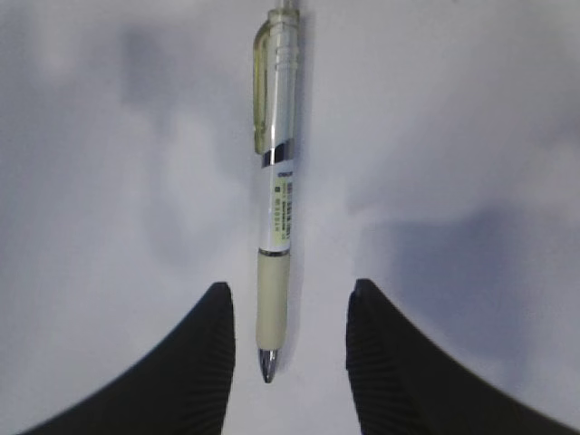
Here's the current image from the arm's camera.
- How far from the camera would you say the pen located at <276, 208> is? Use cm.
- Approximately 16.0 centimetres
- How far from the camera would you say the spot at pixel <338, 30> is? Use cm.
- Approximately 15.5 centimetres
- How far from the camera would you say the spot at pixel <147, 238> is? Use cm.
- Approximately 18.4 centimetres
